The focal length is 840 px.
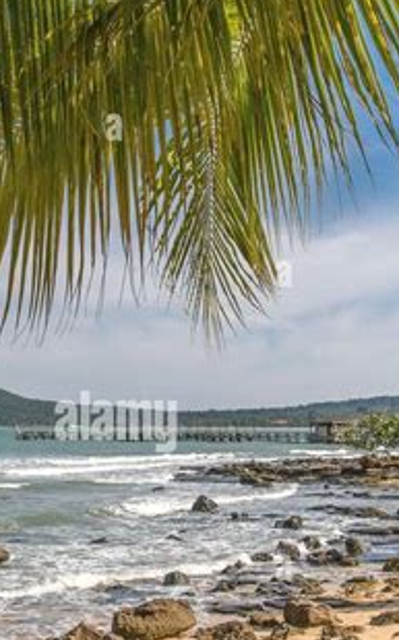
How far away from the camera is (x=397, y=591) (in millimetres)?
13841

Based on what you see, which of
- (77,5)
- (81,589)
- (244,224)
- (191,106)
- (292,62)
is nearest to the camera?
(77,5)

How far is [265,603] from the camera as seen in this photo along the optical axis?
13.5m

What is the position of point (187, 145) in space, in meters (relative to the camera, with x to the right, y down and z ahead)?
(-0.05, -0.61, 3.24)

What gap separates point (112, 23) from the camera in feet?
7.32

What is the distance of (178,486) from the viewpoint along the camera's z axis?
41.9 meters

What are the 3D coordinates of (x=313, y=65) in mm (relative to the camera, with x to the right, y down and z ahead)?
(349, -787, 2929)

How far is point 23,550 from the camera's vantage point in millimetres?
19768

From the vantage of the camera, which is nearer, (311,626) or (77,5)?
(77,5)

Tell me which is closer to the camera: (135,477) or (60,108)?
(60,108)

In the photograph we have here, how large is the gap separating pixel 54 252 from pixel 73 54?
481 mm

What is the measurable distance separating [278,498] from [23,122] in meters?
35.1

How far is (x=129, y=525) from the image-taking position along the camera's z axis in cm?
2495

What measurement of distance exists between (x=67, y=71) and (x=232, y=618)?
1141cm

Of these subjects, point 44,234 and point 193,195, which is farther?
point 193,195

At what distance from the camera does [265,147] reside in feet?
10.4

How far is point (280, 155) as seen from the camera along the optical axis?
10.6ft

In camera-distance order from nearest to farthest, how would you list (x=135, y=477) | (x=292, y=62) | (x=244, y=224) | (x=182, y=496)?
(x=292, y=62) < (x=244, y=224) < (x=182, y=496) < (x=135, y=477)

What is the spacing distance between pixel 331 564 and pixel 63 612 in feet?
23.2

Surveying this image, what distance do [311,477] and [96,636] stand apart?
41233 millimetres

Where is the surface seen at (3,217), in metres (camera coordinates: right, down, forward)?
(-0.52, -0.26, 2.26)

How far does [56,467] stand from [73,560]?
1474 inches

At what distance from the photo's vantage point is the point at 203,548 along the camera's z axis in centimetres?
2082
